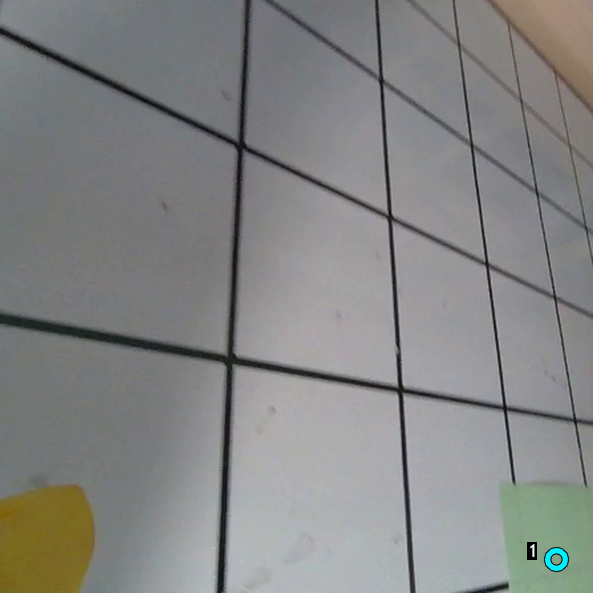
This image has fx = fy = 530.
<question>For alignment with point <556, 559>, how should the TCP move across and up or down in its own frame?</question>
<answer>Depth aside, aligning with point <556, 559> needs a move of 134 millimetres to the right and 209 millimetres down.</answer>
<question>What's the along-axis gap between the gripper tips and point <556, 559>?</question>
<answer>The along-axis distance from the fingertips to point <556, 559> works out to 160 millimetres.</answer>
